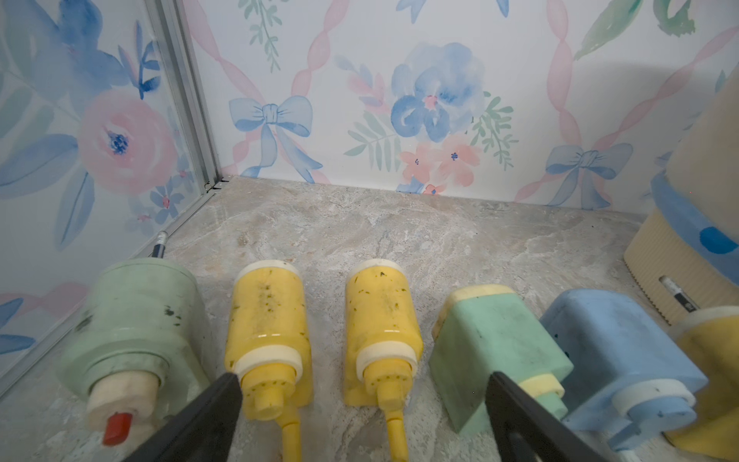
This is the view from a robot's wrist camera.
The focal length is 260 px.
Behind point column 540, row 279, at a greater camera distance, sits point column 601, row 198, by 18.6 centimetres.
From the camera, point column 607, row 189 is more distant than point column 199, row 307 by 31.5 centimetres.
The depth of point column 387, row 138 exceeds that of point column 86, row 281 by 16.0 centimetres.
